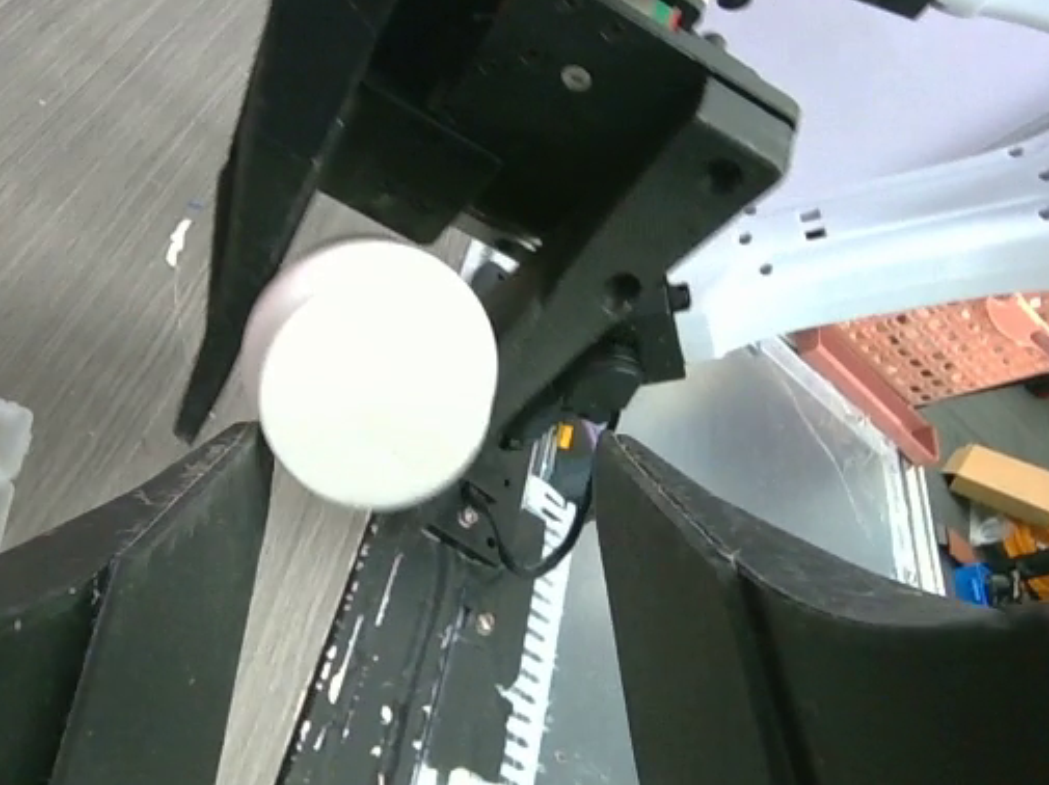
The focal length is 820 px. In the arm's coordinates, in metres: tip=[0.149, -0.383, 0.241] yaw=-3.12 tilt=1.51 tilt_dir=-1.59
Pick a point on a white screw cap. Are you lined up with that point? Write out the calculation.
White screw cap: at (368, 345)
Spot straight below the gripper: (428, 442)
Offset right in the image ≈ -0.020 m
Offset up in the image ≈ 0.007 m
Image right, in the arm's axes = (cos(yaw), sin(yaw)) = (cos(-3.12), sin(-3.12)) = (-1.000, -0.022)
Image up, in the arm's axes = (-sin(yaw), cos(yaw)) = (0.022, -1.000)
Move = offset right * image right + offset up * image up = -0.020 * (-1.000, -0.022) + 0.007 * (0.022, -1.000) = (0.020, -0.007) m
Target = tip + move = (0.149, -0.383) + (0.020, -0.007) = (0.169, -0.390) m
Length of the move = sqrt(0.020^2 + (-0.007)^2) = 0.021 m
Lined up (within 0.02 m)? 0.021 >= 0.02, so no
